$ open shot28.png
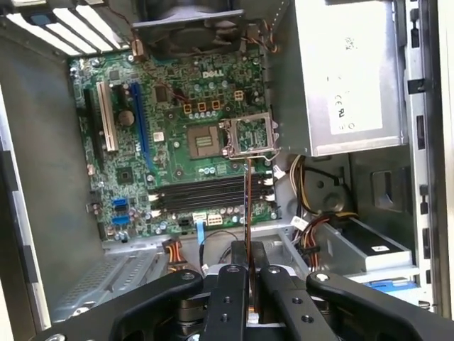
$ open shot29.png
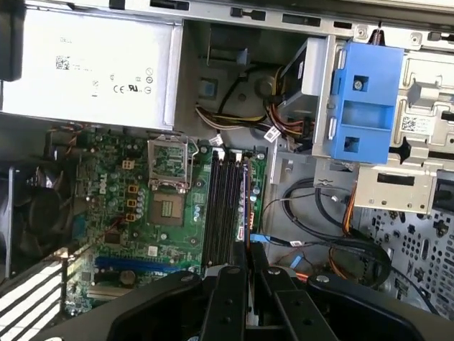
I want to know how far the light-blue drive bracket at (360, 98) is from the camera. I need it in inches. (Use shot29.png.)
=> 7.9 inches
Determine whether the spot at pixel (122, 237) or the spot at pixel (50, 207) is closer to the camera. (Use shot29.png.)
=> the spot at pixel (50, 207)
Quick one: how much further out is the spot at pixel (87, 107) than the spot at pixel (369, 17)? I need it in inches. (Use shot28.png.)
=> 5.4 inches
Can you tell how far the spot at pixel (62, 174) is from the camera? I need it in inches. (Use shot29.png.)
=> 11.3 inches
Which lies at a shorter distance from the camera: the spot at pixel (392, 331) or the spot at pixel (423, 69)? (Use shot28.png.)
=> the spot at pixel (392, 331)
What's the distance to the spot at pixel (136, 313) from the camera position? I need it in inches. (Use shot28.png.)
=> 3.4 inches
